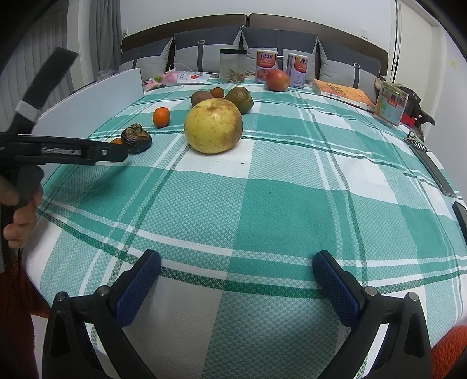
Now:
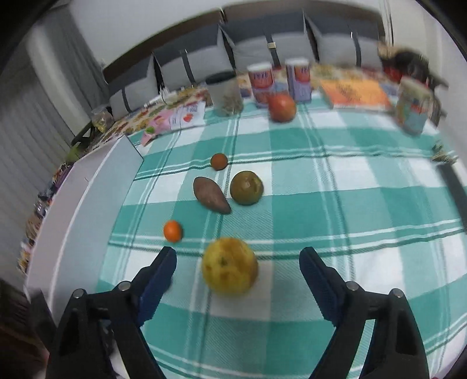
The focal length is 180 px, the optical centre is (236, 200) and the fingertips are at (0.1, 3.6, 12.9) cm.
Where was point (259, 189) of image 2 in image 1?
[250, 100]
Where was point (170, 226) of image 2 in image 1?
[161, 110]
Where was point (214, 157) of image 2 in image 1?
[213, 88]
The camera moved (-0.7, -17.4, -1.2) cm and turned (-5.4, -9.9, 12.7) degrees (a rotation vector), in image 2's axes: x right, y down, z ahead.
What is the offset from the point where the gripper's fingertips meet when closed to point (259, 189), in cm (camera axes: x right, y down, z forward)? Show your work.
Same point in image 1: (250, 100)
Lens distortion: too large to triangulate
Depth ≈ 24.6 cm
Right of the camera ≈ 3.3 cm
Down from the camera ≈ -1.6 cm
Offset = (right, down, depth) − fingertips = (3.3, -1.6, 24.6) − (0.1, 3.6, 12.9) = (3.2, -5.2, 11.7) cm
Is that point where the fingertips would close? no
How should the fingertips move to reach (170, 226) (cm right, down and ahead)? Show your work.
Same point in image 1: (161, 110)
Lens distortion: too large to triangulate
Depth ≈ 24.7 cm
Right of the camera ≈ -9.5 cm
Down from the camera ≈ 3.7 cm
Offset = (right, down, depth) − fingertips = (-9.5, 3.7, 24.7) − (0.1, 3.6, 12.9) = (-9.6, 0.1, 11.8) cm
Is that point where the fingertips would close? no
